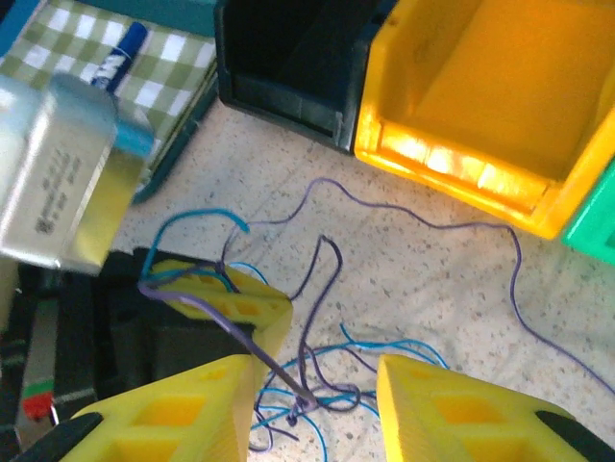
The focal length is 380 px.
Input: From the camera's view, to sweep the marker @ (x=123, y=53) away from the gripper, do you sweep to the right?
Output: no
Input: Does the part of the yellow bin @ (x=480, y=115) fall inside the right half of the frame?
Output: yes
